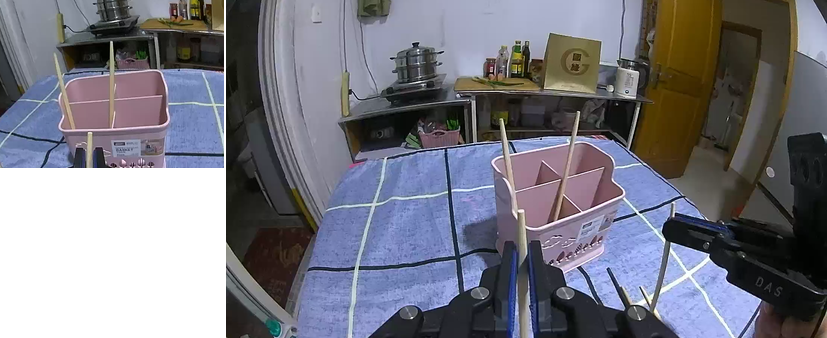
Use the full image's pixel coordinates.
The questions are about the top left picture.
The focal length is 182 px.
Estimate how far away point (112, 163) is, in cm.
25.8
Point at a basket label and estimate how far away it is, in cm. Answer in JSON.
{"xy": [137, 147], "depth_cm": 22.8}
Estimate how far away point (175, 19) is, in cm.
104.2
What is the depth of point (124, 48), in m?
1.22
